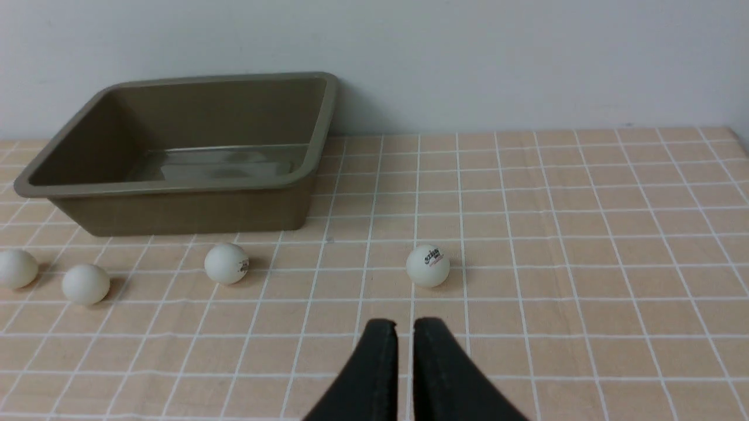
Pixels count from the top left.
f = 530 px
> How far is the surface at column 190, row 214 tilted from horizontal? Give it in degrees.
74 deg
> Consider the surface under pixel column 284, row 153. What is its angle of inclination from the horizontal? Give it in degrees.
0 deg
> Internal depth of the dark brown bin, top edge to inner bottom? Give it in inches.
3.5 in
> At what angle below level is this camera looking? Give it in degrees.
40 deg
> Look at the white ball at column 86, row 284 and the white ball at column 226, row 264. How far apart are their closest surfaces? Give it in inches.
3.8 in
